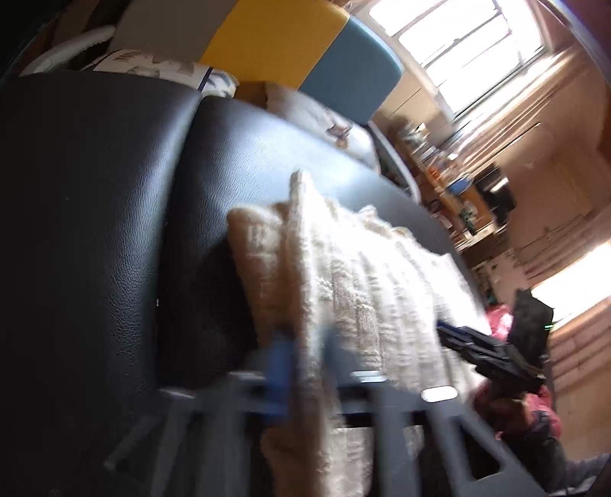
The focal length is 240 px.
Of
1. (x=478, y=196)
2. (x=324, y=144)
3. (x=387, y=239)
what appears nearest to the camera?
(x=387, y=239)

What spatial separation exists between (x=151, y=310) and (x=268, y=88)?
80.7 cm

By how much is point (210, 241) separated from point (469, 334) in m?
0.27

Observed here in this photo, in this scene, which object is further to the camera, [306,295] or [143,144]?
[143,144]

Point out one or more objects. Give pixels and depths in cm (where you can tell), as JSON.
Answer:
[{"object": "leather", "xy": [95, 229]}, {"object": "sweater", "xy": [363, 268], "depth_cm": 16.8}]

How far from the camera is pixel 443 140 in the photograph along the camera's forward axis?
1.36m

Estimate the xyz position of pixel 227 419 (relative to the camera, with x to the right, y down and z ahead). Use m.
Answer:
(-0.022, 0.043, 0.055)

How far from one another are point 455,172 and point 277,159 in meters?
1.61

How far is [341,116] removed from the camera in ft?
2.45

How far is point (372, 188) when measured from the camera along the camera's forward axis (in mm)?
402

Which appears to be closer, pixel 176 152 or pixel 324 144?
pixel 176 152

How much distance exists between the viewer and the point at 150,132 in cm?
15.9

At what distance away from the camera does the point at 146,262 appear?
12.2cm

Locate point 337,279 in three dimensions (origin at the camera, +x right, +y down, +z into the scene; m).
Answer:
(0.019, 0.006, 0.140)

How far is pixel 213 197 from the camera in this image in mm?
176

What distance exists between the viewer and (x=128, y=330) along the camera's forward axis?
0.321 ft

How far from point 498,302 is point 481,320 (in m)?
2.28

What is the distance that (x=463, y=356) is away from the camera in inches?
7.67
